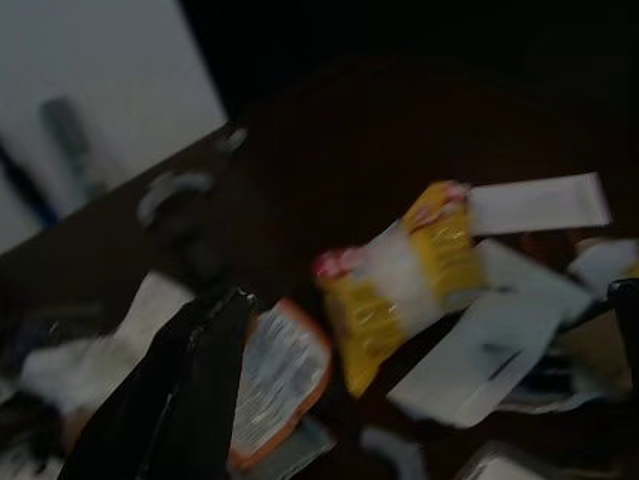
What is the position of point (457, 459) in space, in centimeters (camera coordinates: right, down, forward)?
(6.6, 10.6, 28.9)

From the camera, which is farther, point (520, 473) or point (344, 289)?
point (344, 289)

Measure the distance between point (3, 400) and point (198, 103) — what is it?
39.2 centimetres

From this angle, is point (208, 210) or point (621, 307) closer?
point (621, 307)

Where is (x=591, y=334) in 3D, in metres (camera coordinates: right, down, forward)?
(0.137, 0.048, 0.295)

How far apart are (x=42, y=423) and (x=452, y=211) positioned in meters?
0.272

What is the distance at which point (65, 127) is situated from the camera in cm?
64.6

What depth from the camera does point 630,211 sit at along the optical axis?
0.375m

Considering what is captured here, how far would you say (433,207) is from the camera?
360 millimetres

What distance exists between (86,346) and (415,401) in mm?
209

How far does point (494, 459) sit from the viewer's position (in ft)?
0.928

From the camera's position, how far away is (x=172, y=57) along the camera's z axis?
0.660 meters

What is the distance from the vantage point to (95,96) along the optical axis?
655 mm

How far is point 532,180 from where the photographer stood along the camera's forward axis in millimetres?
422

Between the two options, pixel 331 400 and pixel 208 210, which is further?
pixel 208 210

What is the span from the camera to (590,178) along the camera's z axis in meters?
0.406

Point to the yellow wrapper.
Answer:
(398,278)

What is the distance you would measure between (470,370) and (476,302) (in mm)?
49
